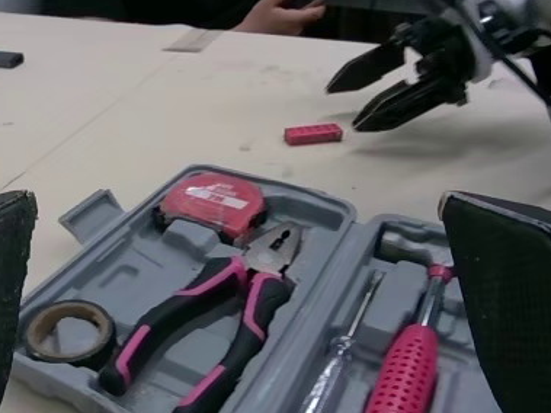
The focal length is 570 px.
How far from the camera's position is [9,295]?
0.271 ft

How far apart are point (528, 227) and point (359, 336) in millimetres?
195

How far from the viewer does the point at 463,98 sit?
0.472 meters

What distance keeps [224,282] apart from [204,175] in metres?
0.116

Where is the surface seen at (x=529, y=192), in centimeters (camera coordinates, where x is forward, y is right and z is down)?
(43.1, 18.1, -0.9)

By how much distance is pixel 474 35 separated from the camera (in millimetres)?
434

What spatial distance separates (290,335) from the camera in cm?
25.3

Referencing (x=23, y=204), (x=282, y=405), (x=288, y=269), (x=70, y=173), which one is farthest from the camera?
(x=70, y=173)

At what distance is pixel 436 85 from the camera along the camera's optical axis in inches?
18.23

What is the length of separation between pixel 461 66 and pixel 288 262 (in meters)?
0.238

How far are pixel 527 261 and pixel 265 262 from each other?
22.9 centimetres

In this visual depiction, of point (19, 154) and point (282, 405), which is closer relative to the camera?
point (282, 405)

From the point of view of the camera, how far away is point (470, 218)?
96 millimetres

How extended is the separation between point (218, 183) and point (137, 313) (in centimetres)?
11.5

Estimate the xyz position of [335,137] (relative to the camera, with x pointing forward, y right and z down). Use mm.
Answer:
(491, 48, -57)

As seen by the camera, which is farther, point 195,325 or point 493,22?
point 493,22

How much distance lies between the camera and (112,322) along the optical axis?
0.858 ft

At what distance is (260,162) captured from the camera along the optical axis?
1.506 feet

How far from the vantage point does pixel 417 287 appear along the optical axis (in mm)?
294

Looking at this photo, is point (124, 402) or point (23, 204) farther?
point (124, 402)

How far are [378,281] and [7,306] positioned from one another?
9.47 inches

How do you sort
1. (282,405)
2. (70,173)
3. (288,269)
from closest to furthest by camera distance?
(282,405) → (288,269) → (70,173)

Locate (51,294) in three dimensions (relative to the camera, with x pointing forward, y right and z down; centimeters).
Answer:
(27.2, -11.1, 4.4)
